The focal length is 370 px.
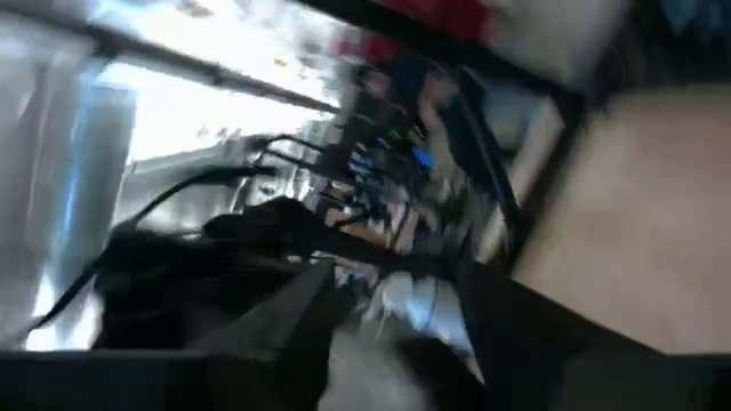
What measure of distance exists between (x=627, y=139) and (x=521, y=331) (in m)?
0.549

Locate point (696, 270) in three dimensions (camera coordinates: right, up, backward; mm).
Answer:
(303, -57, -337)

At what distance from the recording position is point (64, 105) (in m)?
2.182

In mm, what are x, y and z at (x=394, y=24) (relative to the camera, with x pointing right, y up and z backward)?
(43, 297, -594)

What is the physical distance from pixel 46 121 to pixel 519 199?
2.720 m

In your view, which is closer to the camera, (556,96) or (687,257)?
(687,257)

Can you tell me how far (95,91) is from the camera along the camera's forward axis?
7.329ft

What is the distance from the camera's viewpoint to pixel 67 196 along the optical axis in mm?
2402

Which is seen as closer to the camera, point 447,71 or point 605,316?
point 605,316

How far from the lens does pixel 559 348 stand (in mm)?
62

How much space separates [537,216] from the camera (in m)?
0.646

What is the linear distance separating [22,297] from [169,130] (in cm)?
154.0

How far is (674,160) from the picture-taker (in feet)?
1.341

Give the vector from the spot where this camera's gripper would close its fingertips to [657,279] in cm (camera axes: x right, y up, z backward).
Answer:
(28.6, -5.3, -26.4)

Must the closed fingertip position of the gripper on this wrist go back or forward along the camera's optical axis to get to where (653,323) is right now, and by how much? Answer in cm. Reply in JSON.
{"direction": "forward", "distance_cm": 25.0}

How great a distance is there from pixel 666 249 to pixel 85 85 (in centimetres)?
280.1

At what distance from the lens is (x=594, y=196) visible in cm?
52.7

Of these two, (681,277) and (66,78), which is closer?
(681,277)

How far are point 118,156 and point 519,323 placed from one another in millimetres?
3080

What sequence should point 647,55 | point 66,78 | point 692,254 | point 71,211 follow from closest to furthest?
point 692,254, point 647,55, point 66,78, point 71,211

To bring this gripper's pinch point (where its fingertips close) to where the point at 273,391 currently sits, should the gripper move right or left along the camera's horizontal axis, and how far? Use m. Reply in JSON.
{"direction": "left", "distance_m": 0.024}

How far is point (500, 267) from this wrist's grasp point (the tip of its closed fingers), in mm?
620

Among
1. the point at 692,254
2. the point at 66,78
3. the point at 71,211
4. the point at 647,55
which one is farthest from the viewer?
the point at 71,211

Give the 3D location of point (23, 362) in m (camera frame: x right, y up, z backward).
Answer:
(-0.033, -0.015, -0.035)

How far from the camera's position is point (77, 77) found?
214.9 centimetres

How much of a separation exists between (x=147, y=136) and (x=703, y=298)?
3.255 metres

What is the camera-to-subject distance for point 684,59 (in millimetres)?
452
